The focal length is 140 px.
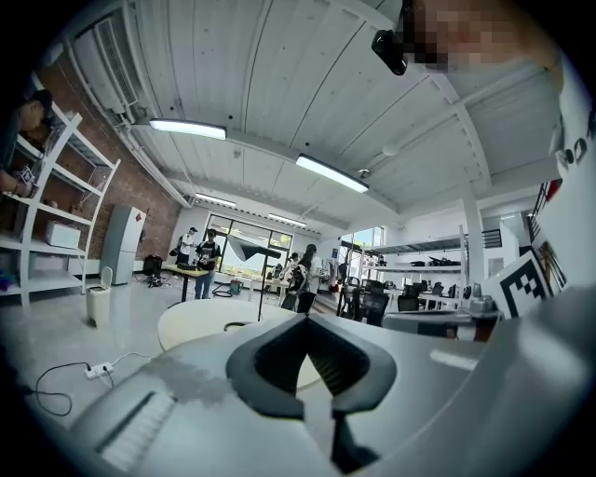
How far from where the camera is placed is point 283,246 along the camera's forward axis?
4.980m

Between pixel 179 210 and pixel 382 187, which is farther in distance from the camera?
pixel 179 210

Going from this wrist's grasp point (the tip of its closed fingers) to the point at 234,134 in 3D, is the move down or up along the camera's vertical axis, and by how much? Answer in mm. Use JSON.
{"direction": "up", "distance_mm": 1463}

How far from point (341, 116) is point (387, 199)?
1.852 metres

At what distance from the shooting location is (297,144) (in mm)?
1692

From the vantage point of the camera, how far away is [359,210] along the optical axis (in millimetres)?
3141

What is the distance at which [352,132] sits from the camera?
1.340 m

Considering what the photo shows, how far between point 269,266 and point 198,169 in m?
3.799

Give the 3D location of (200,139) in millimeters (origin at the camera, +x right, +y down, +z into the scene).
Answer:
(-1577, -1612, 1651)

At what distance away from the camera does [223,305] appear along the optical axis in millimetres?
930

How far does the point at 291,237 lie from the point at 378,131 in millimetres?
4149

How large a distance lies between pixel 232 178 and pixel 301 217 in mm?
2083

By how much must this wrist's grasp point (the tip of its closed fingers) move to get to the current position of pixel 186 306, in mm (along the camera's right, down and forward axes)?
(-711, 349, 572)

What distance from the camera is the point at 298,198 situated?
3.220m

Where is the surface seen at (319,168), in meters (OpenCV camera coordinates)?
(0.242, -0.915, 1.633)

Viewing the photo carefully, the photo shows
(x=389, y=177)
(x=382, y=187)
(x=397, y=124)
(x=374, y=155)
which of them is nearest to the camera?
(x=397, y=124)

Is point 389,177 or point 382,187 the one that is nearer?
point 389,177

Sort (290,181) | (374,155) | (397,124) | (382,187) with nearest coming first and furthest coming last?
(397,124) → (374,155) → (382,187) → (290,181)

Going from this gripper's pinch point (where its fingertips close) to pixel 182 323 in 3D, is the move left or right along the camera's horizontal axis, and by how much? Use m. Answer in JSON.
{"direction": "left", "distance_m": 0.568}

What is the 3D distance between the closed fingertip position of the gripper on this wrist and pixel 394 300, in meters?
4.013

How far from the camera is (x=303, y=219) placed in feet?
13.675

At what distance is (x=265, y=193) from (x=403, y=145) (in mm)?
2842

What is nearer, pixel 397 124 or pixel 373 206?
pixel 397 124

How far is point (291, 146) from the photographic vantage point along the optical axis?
1745 millimetres

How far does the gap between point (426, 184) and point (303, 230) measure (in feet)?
12.774

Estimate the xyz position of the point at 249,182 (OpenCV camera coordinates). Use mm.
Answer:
(-1122, -1289, 2832)

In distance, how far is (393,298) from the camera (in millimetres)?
3035
